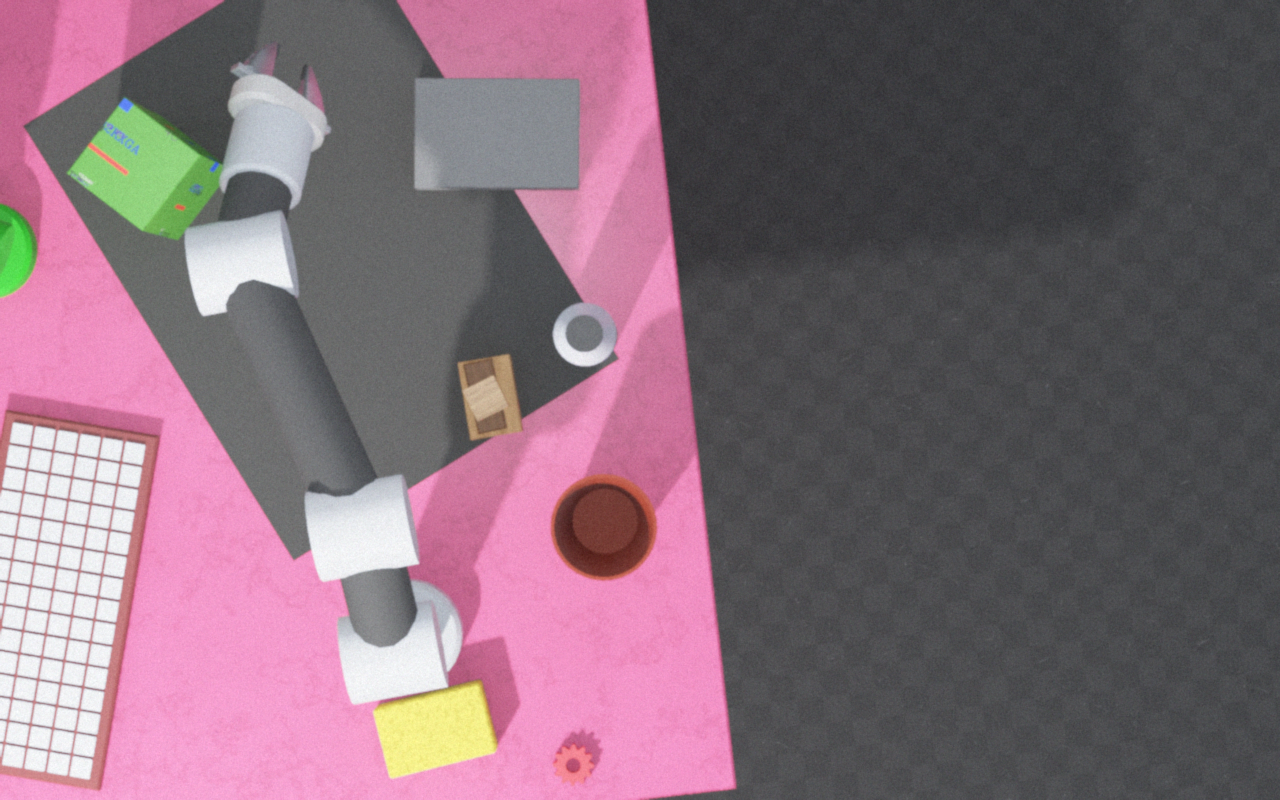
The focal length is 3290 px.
the sponge at (436, 728) depth from viewpoint (m) ... 2.72
less depth (the bottle at (585, 334) vs the spot at (868, 502)) ... bottle at (585, 334)
the keyboard at (66, 589) depth (from camera) (m) ... 2.74
depth reading for the spot at (520, 90) (m) ... 2.72
